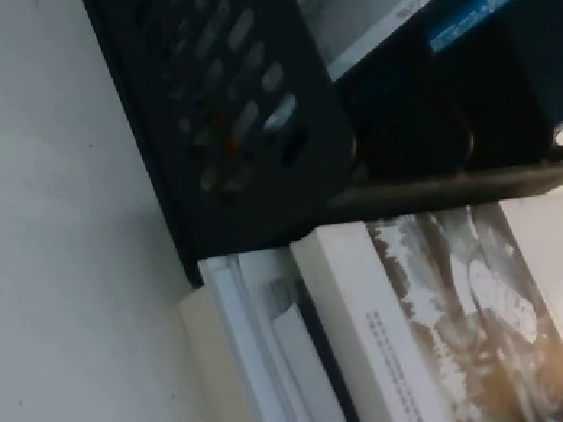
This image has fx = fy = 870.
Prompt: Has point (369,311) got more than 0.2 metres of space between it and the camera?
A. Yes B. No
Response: A. Yes

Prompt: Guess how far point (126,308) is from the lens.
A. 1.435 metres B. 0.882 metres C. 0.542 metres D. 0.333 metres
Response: D. 0.333 metres

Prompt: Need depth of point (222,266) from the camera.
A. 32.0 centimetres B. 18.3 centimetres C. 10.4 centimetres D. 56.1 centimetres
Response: A. 32.0 centimetres

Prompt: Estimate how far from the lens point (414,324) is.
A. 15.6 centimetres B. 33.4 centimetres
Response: B. 33.4 centimetres

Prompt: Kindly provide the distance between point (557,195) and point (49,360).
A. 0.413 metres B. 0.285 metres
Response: B. 0.285 metres

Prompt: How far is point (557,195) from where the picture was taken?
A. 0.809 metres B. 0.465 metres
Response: B. 0.465 metres

